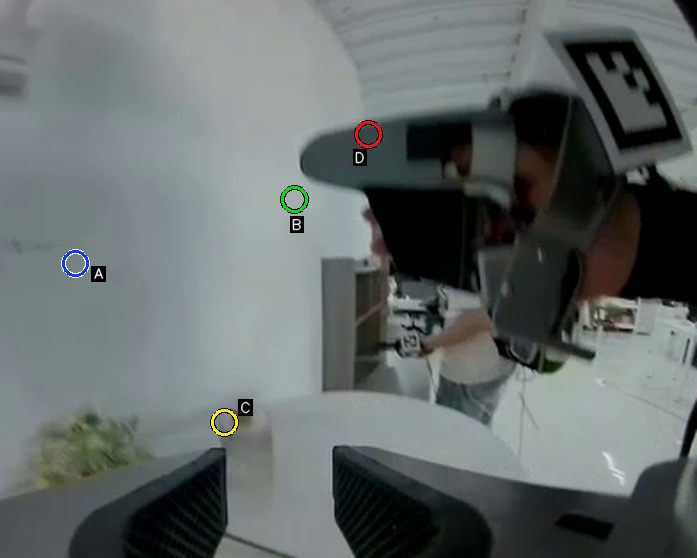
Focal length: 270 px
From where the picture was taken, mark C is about 26.6 centimeters away.
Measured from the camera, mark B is 87.9 centimeters away.
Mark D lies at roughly 12.3 centimeters from the camera.
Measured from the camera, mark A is 24.4 centimeters away.
